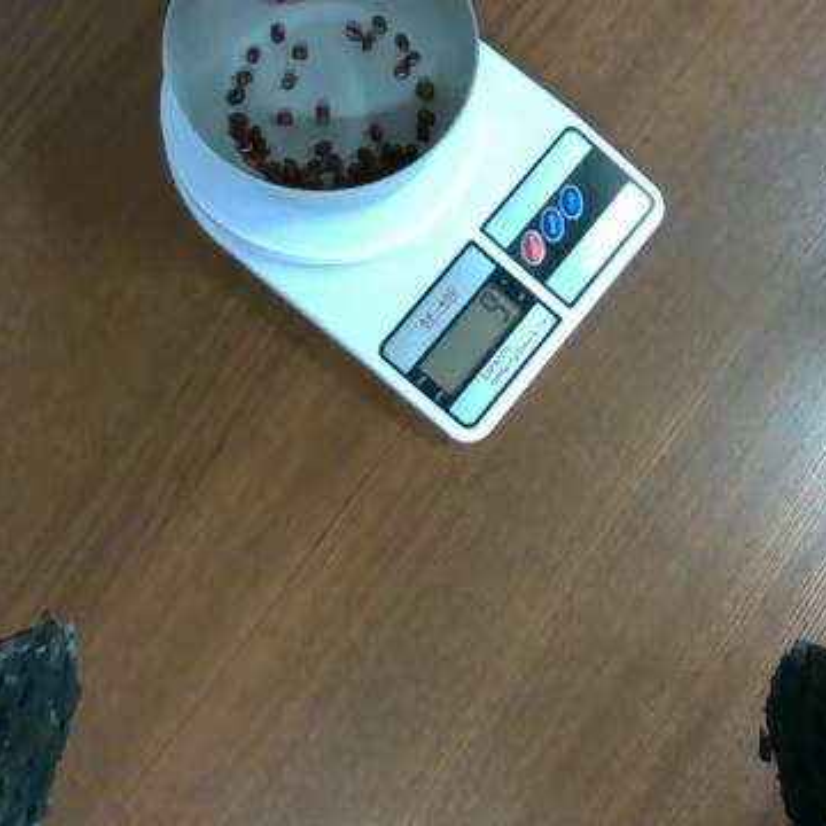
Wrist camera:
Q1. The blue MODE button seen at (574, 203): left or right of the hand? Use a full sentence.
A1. The side of the gripper that the blue MODE button seen at (574, 203) is on is the right.

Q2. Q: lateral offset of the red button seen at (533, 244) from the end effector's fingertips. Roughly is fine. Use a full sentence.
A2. Lining my fingers up with the red button seen at (533, 244) takes a sideways move of 5 cm to the right.

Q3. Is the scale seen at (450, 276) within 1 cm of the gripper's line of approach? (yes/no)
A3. no

